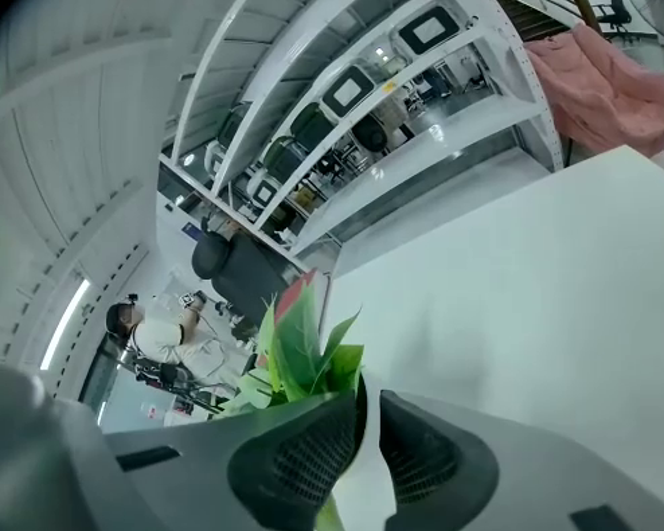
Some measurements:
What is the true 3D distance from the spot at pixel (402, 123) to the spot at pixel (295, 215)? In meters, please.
about 4.45 m

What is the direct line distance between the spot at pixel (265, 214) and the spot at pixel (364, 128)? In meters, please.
about 1.36 m

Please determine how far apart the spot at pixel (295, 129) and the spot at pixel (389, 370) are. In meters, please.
about 1.46 m

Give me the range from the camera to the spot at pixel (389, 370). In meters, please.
about 0.23 m

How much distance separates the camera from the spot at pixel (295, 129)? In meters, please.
about 1.23 m

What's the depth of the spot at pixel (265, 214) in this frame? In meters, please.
about 1.53 m

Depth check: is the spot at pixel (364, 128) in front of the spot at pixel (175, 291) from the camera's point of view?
yes

